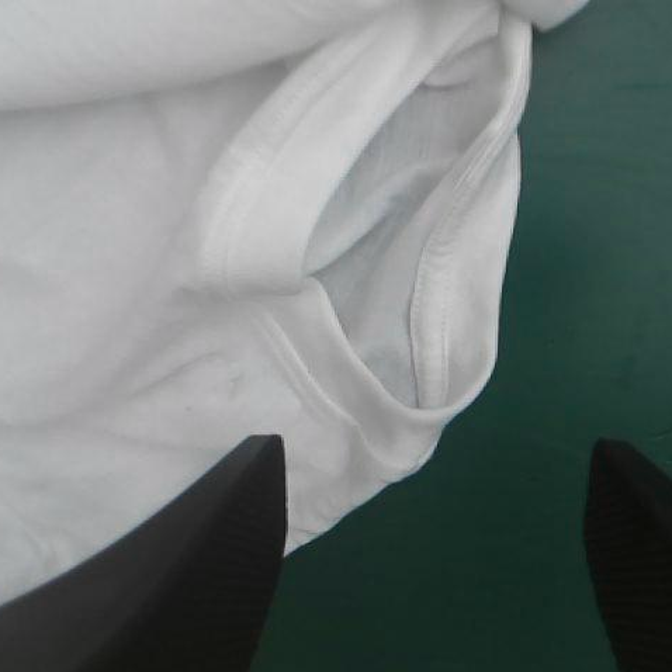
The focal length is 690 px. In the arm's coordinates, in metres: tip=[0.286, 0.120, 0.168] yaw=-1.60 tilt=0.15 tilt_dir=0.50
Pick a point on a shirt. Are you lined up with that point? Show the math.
Shirt: at (401, 269)
Spot straight below the gripper: (454, 349)
Error right in the image ≈ -0.016 m
Error up in the image ≈ 0.023 m
Image right, in the arm's axes = (cos(yaw), sin(yaw)) = (cos(-1.60), sin(-1.60)) = (-0.029, -1.000)
Image up, in the arm's axes = (-sin(yaw), cos(yaw)) = (1.000, -0.029)
Move = error right × image right + error up × image up = -0.016 × (-0.029, -1.000) + 0.023 × (1.000, -0.029) = (0.023, 0.015) m
Target = tip + move = (0.286, 0.120) + (0.023, 0.015) = (0.309, 0.135) m
Distance to move = √(0.023² + 0.015²) = 0.027 m
Lined up (within 0.02 m)? 0.027 ≥ 0.02, so no
